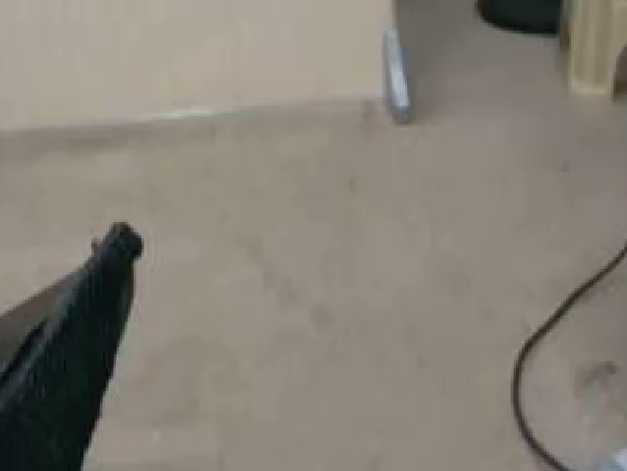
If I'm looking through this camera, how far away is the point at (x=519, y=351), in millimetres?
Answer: 919 mm.
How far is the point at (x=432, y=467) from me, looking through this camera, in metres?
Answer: It's about 0.790 m away.
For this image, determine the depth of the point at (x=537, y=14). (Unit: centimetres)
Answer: The point at (x=537, y=14) sits about 185.8 cm away.
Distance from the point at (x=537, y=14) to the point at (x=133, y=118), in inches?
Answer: Approximately 38.1 in.
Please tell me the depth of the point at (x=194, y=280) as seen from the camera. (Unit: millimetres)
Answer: That's 1135 mm.
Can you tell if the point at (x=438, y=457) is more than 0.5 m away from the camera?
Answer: yes
